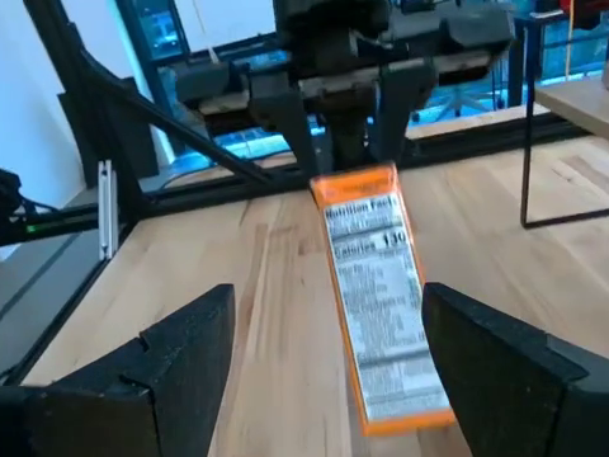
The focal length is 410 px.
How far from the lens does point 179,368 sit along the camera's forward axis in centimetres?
6.8

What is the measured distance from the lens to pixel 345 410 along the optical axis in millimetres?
299

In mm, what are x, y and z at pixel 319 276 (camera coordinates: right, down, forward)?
(15, 51, 445)

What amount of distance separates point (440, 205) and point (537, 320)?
0.21m

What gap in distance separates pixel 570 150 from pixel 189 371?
646 mm

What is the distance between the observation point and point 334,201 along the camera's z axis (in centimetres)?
19.6

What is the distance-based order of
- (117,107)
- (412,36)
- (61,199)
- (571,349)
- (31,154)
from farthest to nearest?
(61,199) → (31,154) → (117,107) → (412,36) → (571,349)

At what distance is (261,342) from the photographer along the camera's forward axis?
377 mm

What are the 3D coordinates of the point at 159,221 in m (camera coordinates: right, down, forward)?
(-0.234, -0.011, 0.655)

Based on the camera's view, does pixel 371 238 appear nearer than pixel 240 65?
Yes

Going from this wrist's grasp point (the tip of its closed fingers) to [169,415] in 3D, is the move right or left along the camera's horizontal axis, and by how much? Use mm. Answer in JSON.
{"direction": "left", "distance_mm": 30}

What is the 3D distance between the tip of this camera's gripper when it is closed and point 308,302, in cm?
30.7

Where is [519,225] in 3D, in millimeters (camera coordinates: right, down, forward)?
(233, -3, 450)

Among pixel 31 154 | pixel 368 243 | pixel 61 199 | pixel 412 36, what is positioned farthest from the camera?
pixel 61 199

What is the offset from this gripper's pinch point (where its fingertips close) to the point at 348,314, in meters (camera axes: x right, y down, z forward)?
(0.012, 0.021, 0.080)

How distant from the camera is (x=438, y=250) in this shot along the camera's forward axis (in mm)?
439

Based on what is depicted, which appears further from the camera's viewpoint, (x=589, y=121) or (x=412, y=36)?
(x=589, y=121)

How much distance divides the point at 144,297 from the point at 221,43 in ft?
10.44

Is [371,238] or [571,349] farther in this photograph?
[371,238]

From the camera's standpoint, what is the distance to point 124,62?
3.39 meters

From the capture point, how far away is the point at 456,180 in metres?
0.57

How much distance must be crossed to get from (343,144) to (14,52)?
343.6 centimetres

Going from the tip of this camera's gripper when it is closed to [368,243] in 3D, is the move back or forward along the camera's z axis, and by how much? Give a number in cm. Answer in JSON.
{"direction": "forward", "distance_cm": 8.1}

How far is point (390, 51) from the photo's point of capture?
225mm

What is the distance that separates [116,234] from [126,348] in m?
0.60

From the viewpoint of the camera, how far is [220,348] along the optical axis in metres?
0.09

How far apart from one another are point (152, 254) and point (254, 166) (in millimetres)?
202
